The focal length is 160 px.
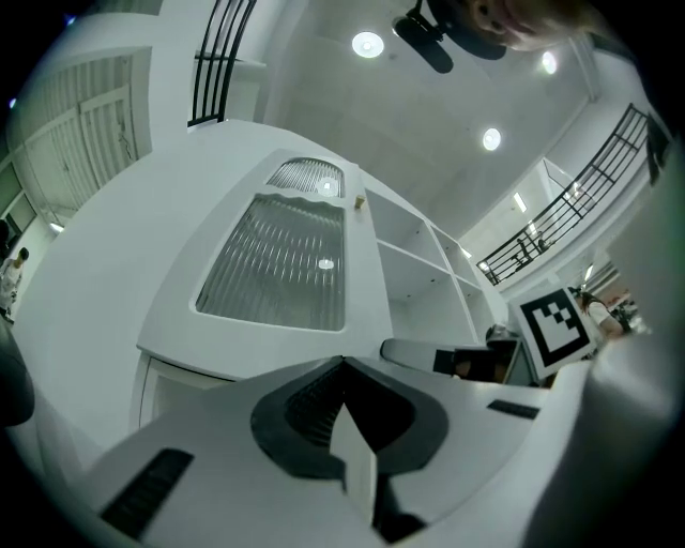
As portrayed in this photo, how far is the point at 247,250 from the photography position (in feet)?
0.674

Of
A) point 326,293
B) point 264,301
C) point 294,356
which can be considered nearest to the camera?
point 294,356

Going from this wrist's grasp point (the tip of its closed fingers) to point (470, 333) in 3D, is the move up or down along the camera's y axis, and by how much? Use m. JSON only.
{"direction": "down", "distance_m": 0.119}

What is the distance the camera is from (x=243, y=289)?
176 millimetres

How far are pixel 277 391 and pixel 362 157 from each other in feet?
14.142

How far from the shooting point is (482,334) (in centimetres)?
54.7

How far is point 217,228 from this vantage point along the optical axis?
0.215 meters

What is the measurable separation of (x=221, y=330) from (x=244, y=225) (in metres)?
0.163

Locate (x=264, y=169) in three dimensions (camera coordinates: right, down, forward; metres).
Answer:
(-0.189, -0.261, 0.334)

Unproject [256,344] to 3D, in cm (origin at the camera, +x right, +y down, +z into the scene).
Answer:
(-8.8, 7.1, 14.8)

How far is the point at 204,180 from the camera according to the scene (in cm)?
60.0

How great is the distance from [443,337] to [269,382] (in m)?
0.573

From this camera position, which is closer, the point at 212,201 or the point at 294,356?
the point at 294,356

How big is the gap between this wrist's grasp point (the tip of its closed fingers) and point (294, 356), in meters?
0.075

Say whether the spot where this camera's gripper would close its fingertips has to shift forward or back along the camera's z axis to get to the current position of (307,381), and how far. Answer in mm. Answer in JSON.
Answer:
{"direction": "back", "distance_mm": 39}

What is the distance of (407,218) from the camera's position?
2.244 feet

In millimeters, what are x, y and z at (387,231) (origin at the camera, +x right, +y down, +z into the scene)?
(221, -211, 745)

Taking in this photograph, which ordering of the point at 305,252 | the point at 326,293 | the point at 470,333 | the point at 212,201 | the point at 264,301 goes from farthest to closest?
the point at 212,201 > the point at 470,333 > the point at 305,252 > the point at 326,293 > the point at 264,301

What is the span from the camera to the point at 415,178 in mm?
3473

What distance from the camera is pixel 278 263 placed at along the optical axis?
211 millimetres

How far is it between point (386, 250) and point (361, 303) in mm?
272

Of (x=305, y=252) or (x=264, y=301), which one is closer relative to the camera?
(x=264, y=301)

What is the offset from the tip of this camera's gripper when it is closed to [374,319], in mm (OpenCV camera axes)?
(30, -2, 74)

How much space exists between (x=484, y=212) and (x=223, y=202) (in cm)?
524.7

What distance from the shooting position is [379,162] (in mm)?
3319

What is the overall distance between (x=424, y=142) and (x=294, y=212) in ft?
13.337

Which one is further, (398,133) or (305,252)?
(398,133)
